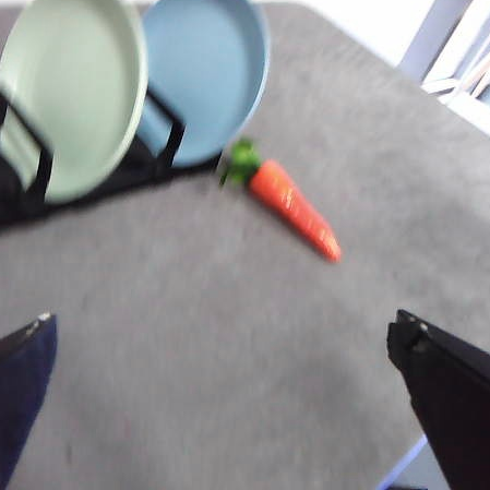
[request] Tell me the along-axis distance from the gripper's tips to the green plate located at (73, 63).
[reply] ~39.5 centimetres
[request] what in-plane offset gets the end effector aligned with the green plate in the wrist cam view
[reply] 14.9 centimetres to the left, 5.3 centimetres up
